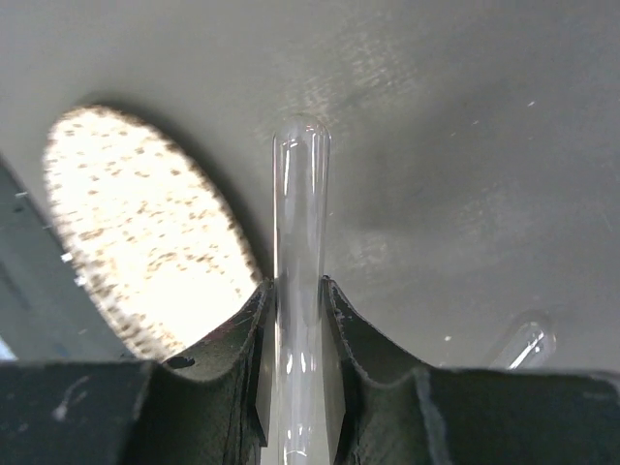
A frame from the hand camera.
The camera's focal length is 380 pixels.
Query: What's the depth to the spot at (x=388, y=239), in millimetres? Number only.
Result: 170
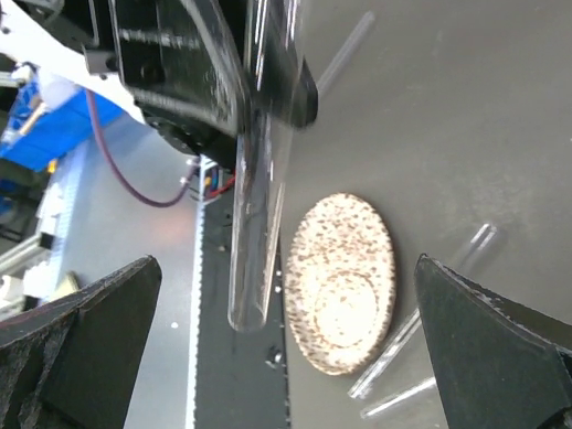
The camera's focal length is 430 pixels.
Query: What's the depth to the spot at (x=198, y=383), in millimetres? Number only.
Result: 458
